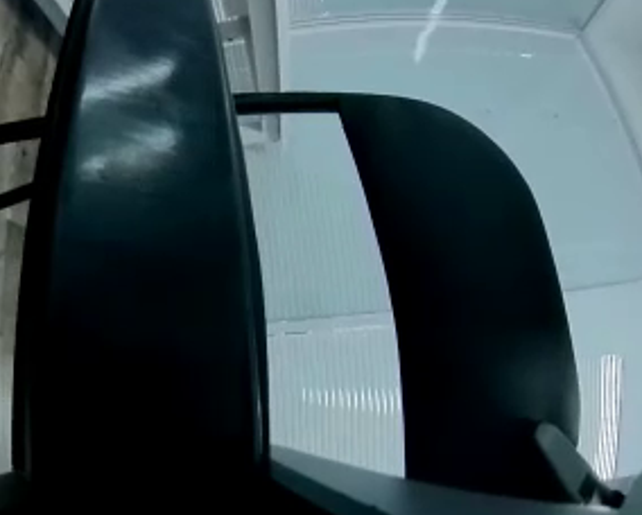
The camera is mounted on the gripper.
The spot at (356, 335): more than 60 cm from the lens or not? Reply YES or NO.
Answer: YES.
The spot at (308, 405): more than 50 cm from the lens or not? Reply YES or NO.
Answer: YES.
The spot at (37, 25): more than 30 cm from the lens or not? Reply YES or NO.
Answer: YES.
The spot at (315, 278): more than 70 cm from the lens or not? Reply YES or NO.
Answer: YES.
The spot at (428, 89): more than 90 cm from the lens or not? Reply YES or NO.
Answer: YES.
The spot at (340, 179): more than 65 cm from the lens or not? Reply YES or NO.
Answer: YES.
